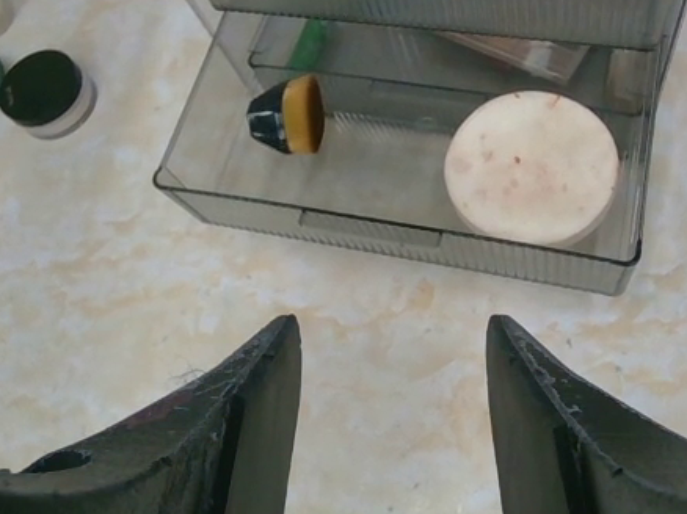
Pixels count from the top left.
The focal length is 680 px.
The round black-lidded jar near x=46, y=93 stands 1.1 inches high.
